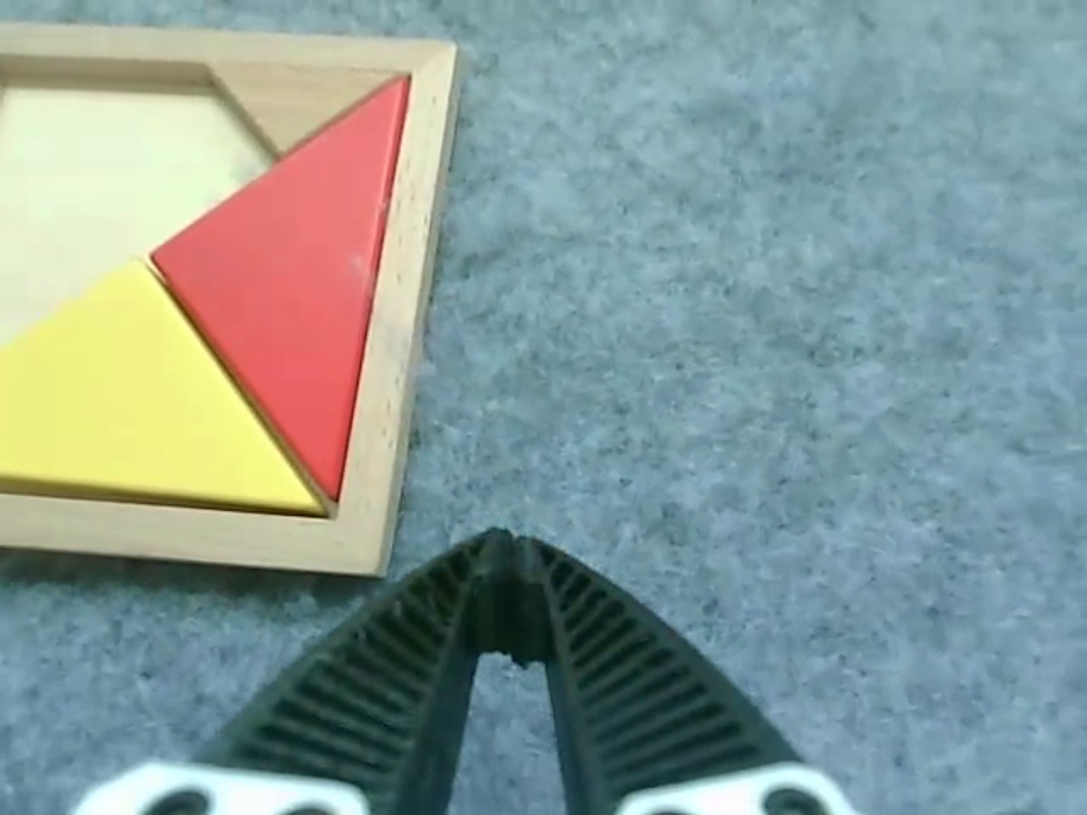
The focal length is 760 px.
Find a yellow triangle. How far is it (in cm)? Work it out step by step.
Pixel: (119, 406)
Edges: (155, 500), (171, 301)
Size in pixels = sqrt((171 - 155)^2 + (500 - 301)^2) = 200 px
True size ≈ 4.0 cm
Depth = focal length * true size / size in pixels = 760 * 4.0 / 200 = 15.2 cm
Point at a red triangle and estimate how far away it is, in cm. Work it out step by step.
Pixel: (274, 272)
Edges: (156, 251), (372, 288)
Size in pixels = sqrt((372 - 156)^2 + (288 - 251)^2) = 219 px
True size ≈ 4.6 cm
Depth = focal length * true size / size in pixels = 760 * 4.6 / 219 = 16.0 cm
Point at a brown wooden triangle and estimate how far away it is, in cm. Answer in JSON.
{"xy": [284, 101], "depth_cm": 17.0}
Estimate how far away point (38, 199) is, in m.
0.171
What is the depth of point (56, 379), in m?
0.152
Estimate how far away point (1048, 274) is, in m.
0.162
